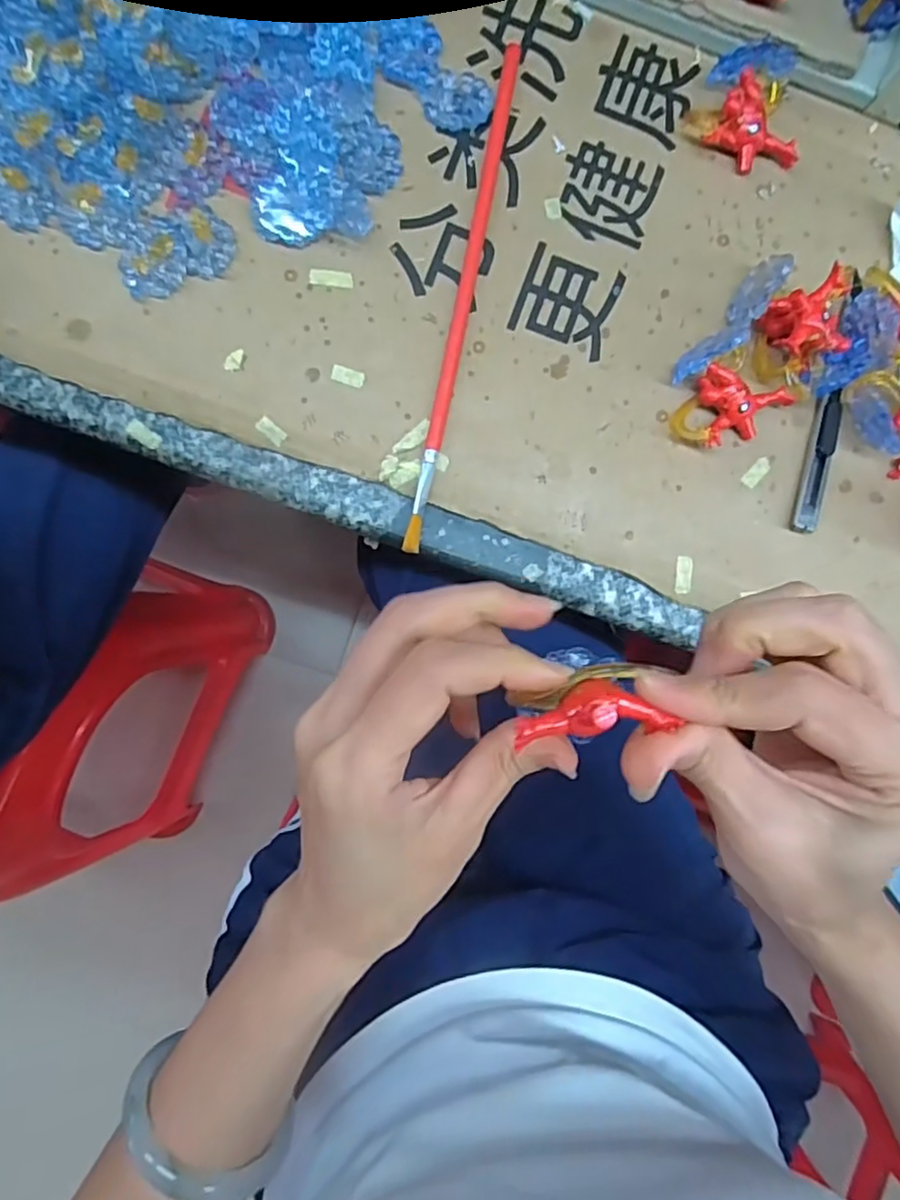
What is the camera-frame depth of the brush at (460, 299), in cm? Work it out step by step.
Opposite edges: (515, 44), (408, 554)
True size across the view: about 25.6 cm
Size in the image = sqrt((515 - 408)^2 + (554 - 44)^2) = 521 px
Focal length: about 640 px
Depth = focal length * true size / size in the image = 640 * 25.6 / 521 = 31.4 cm
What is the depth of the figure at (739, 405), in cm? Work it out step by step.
Opposite edges: (696, 400), (796, 400)
True size across the view: about 5.0 cm
Size in the image = 796 - 696 = 100 px
Depth = focal length * true size / size in the image = 640 * 5.0 / 100 = 32.0 cm
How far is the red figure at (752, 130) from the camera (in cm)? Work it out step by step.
Opposite edges: (722, 103), (797, 162)
True size across the view: about 4.8 cm
Size in the image = sqrt((797 - 722)^2 + (162 - 103)^2) = 95 px
Depth = focal length * true size / size in the image = 640 * 4.8 / 95 = 32.3 cm
